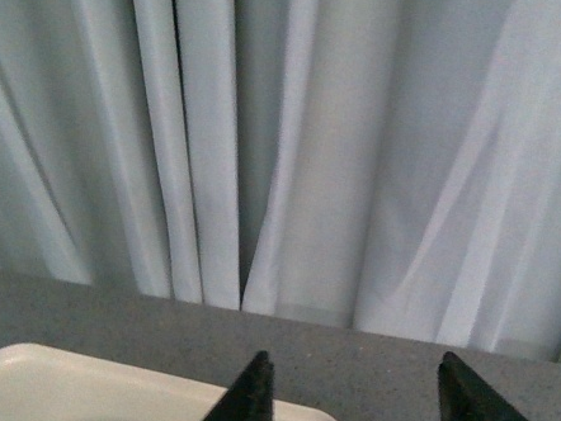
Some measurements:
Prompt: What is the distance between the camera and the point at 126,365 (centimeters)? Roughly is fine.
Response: ~41 cm

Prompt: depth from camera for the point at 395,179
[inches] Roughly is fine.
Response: ~15 in

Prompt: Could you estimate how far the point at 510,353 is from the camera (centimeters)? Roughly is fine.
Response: ~44 cm

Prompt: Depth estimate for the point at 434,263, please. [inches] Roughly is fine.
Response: ~15 in

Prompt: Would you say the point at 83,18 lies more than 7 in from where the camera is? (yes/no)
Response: yes

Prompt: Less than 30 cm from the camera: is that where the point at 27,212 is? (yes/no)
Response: no

